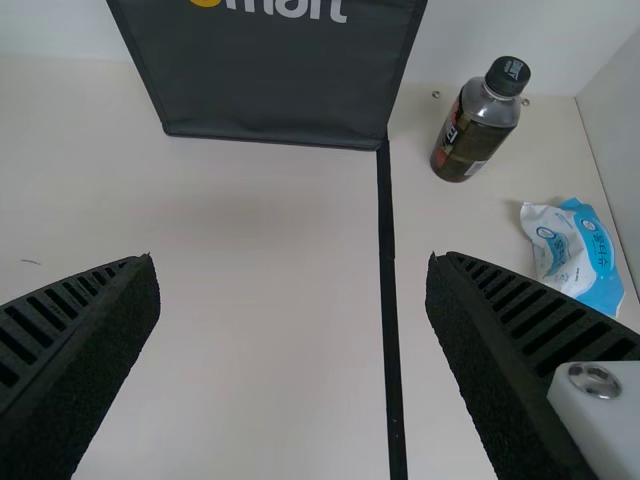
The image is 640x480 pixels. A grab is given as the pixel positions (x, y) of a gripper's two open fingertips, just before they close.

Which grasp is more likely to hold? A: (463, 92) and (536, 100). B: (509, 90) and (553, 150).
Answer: A

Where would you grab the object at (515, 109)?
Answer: [[459, 84], [537, 103]]

